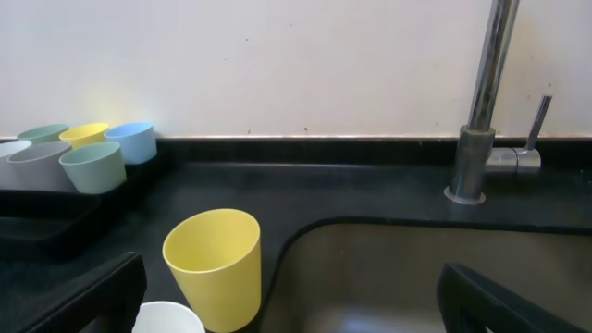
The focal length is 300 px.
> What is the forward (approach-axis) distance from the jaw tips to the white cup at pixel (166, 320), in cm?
I'd say 4.6 cm.
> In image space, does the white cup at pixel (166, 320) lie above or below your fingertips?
In the image, the white cup at pixel (166, 320) is below the fingertips.
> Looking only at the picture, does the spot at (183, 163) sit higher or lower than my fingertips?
The spot at (183, 163) is higher in the picture.
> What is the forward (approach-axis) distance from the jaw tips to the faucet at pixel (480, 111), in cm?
I'd say 26.8 cm.
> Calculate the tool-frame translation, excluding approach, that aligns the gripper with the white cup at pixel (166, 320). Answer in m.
You'd move 0.081 m left and 0.098 m down.
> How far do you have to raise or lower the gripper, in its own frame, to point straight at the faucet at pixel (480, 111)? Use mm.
It's 32 mm down.
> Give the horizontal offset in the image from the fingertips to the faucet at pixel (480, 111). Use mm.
Looks like 209 mm right.
